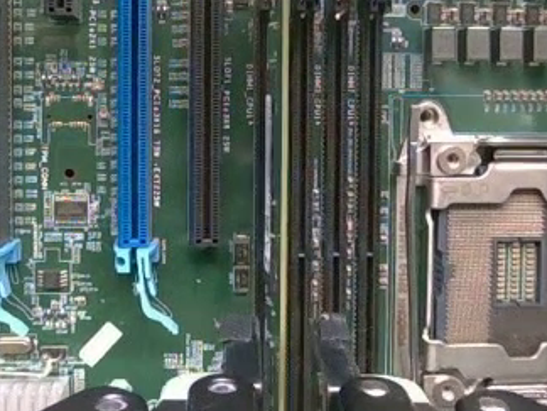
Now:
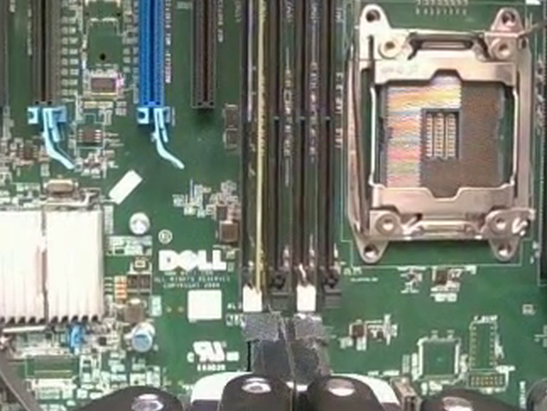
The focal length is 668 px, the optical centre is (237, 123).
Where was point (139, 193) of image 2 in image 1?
[119, 352]
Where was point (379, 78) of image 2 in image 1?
[437, 201]
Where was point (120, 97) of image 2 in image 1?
[93, 226]
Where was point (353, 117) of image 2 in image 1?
[404, 251]
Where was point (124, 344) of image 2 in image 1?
out of view
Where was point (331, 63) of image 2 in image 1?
[374, 179]
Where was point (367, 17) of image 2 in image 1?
[421, 118]
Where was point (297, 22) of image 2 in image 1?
[330, 126]
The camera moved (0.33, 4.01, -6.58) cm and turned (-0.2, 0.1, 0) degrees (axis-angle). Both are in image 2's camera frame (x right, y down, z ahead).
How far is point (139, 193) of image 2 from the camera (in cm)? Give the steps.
In image 1: (119, 352)
Lens distortion: small
Without the rotation = (119, 352) rotated by (0.2, -0.1, 0) degrees = (118, 349)
Shift in y = 349 - 193 = 156 px
Pixels from centre = 349 - 123 = 226 px
Depth = (focal length * move down - pixels from centre * move ahead) / shift = (668 * 4.01 - 226 * (-6.58)) / 156 = (2678.68 - (-1487.08)) / 156 = 4165.76 / 156 = 26.7 cm
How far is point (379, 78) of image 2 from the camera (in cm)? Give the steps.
In image 1: (437, 201)
Lens distortion: small
Without the rotation = (437, 201) rotated by (0.2, -0.1, 0) degrees = (436, 199)
Shift in y = 199 - 78 = 121 px
Pixels from centre = 199 - 123 = 76 px
Depth = (focal length * move down - pixels from centre * move ahead) / shift = (668 * 4.01 - 76 * (-6.58)) / 121 = (2678.68 - (-500.08)) / 121 = 3178.76 / 121 = 26.3 cm
